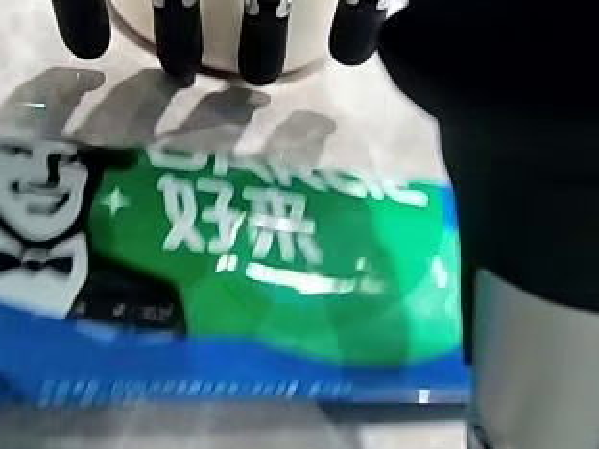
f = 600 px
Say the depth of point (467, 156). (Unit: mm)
63 millimeters
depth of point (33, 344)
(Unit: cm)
12.3 centimeters
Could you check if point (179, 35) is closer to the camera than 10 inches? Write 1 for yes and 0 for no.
1
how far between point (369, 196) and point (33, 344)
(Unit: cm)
8.2 centimeters
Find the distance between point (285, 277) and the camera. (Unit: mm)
133 millimeters
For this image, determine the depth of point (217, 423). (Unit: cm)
14.5 centimeters
